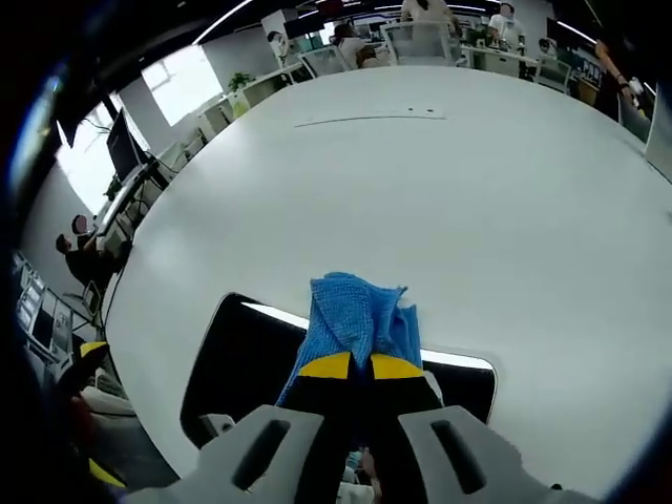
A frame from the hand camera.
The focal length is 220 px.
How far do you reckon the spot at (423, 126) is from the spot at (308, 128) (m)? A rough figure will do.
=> ~0.22 meters.
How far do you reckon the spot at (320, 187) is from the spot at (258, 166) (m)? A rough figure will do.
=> ~0.17 meters.
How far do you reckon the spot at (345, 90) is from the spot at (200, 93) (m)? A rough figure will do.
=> ~5.03 meters.
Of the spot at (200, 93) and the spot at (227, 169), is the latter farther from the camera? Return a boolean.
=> False
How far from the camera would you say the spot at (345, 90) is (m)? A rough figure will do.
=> ~0.52 meters.
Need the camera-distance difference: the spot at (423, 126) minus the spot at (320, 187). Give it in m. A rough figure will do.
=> ~0.04 meters.
